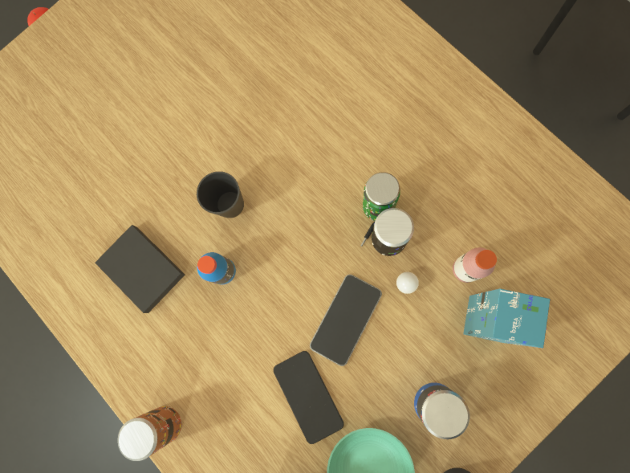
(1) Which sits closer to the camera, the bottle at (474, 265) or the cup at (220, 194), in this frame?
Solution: The closer one is the bottle.
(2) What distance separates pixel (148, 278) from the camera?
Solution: About 92.5 centimetres.
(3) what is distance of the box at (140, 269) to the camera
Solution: Looks like 92.9 centimetres.
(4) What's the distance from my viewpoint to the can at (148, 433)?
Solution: Close to 78.1 centimetres.
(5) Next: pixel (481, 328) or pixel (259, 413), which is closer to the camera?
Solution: Pixel (481, 328), by the look of it.
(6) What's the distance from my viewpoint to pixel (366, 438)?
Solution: Approximately 85.8 centimetres.
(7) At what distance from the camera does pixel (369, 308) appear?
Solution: Maybe 90.0 centimetres.
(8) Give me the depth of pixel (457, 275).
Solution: Looks like 89.1 centimetres.
